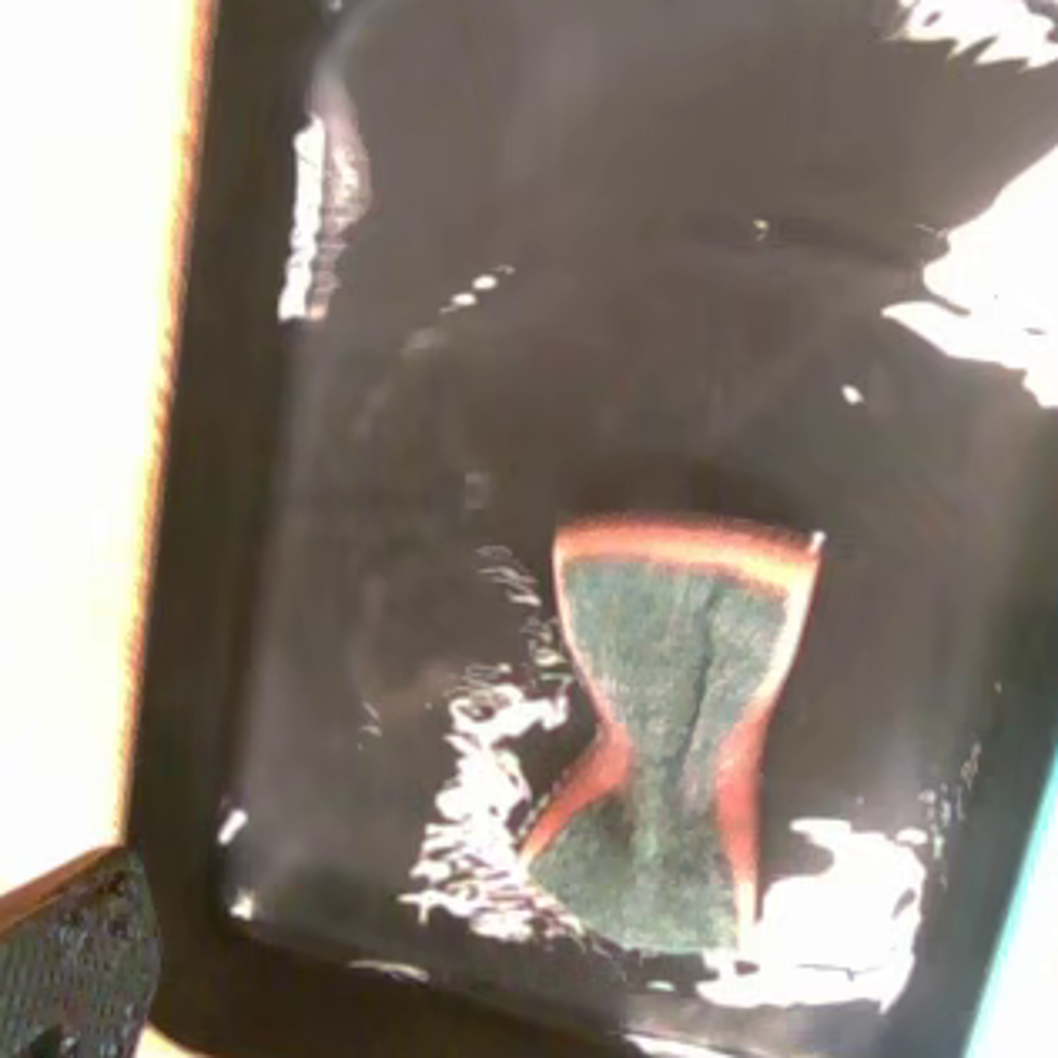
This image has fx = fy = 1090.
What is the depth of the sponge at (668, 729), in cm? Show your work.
Actual size: about 9.7 cm
Edges: (645, 948), (691, 522)
Apparent size = sqrt((691 - 645)^2 + (948 - 522)^2) = 428 px
Distance = focal length * actual size / apparent size = 1090 * 9.7 / 428 = 24.7 cm
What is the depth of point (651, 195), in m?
0.227
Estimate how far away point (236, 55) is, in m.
0.209
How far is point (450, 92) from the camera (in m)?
0.228
